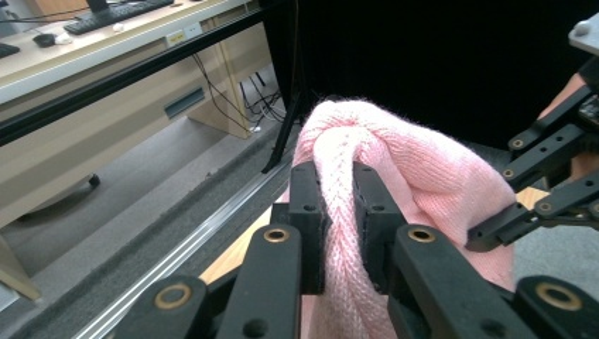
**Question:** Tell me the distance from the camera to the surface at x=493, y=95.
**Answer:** About 1.21 metres.

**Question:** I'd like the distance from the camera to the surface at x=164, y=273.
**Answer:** About 1.16 metres.

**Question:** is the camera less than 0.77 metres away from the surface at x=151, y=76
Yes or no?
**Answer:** No.

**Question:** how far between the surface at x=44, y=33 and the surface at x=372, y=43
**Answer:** About 1.31 metres.

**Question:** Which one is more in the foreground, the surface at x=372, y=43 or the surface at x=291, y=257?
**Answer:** The surface at x=291, y=257.

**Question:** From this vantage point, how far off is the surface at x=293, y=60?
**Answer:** About 1.38 metres.

